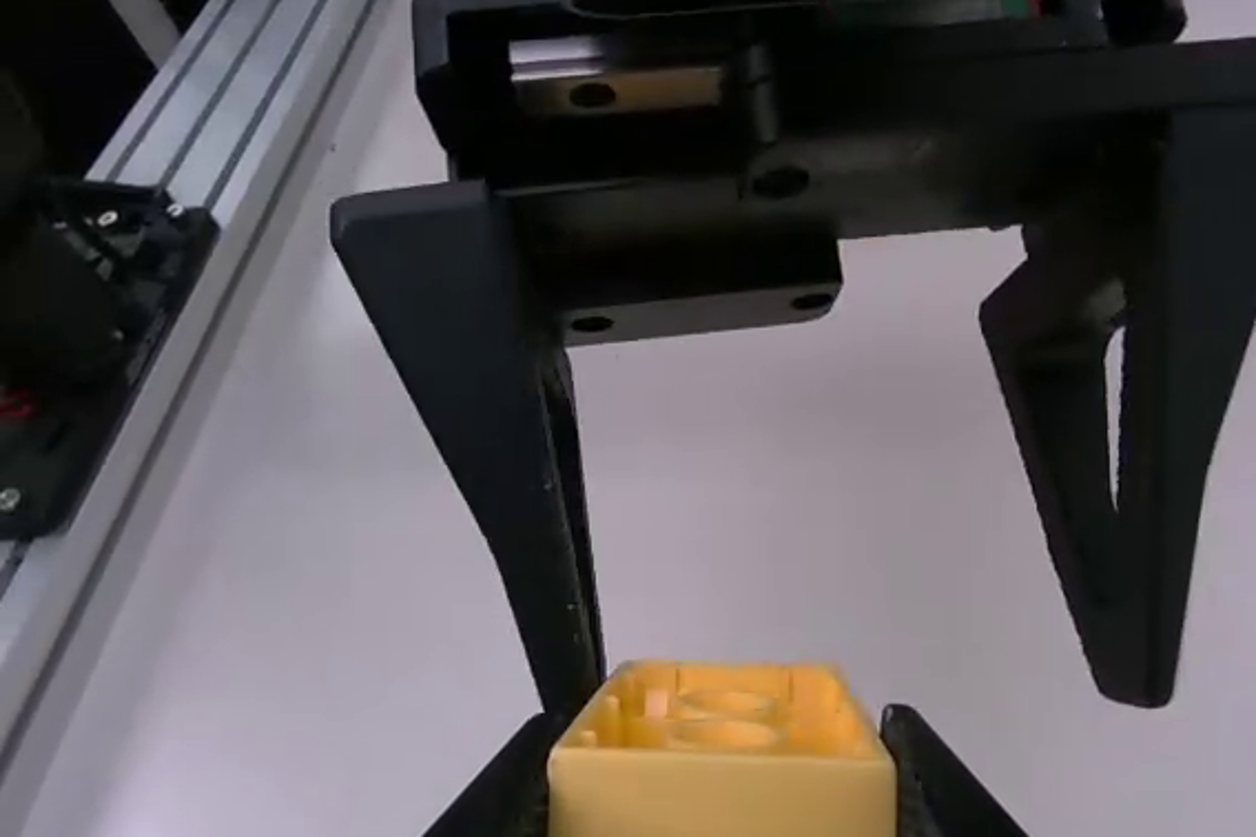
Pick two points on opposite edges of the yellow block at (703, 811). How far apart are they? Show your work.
True size ≈ 3.0 cm
Endpoints: (550, 811), (893, 811)
Size in pixels = 893 - 550 = 343 px
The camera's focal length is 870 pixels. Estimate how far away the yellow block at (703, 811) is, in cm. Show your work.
Distance from the camera = focal length · true size / size in pixels = 870 · 3.0 / 343 = 7.6 cm
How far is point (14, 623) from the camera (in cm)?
33.6
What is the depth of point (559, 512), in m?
0.11
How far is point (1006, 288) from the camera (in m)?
0.16
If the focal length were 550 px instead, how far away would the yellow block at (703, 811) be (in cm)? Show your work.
Distance from the camera = focal length · true size / size in pixels = 550 · 3.0 / 343 = 4.8 cm
